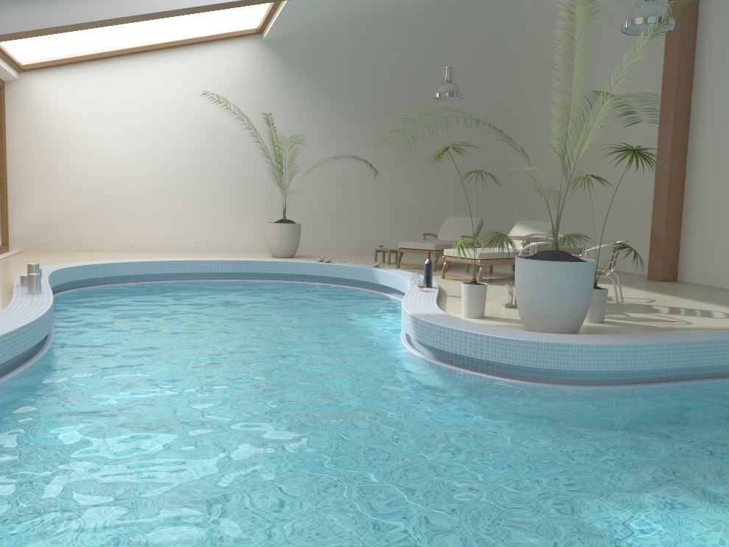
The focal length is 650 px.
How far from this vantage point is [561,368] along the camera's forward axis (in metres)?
4.89

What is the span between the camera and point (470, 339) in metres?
5.21

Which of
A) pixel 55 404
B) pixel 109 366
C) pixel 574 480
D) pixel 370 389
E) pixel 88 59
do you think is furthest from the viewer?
pixel 88 59

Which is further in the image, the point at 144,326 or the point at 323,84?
the point at 323,84

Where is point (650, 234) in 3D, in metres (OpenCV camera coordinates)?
(4.62, -0.63, 10.61)

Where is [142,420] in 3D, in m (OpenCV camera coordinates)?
(-1.32, 0.88, 3.90)

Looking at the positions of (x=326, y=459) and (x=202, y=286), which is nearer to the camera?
(x=326, y=459)

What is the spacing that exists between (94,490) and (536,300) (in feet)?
12.0

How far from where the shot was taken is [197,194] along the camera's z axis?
12.7m

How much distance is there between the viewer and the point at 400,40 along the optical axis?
1348 centimetres

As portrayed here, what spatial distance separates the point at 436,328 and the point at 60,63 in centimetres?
953

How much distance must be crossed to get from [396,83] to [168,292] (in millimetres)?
7020

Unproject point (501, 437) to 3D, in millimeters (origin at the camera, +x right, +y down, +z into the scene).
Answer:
(795, 949, 3801)

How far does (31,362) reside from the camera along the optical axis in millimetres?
5102

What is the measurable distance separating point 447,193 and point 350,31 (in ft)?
12.8

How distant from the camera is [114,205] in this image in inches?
482

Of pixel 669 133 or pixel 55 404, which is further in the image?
pixel 669 133

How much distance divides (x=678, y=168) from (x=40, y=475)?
9.53m

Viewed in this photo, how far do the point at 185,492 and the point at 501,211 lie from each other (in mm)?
12470

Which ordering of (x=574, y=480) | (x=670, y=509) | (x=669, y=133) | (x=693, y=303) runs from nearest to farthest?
(x=670, y=509) < (x=574, y=480) < (x=693, y=303) < (x=669, y=133)

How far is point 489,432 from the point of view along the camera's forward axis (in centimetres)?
388

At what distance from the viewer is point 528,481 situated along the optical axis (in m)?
3.20

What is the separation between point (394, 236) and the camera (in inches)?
548
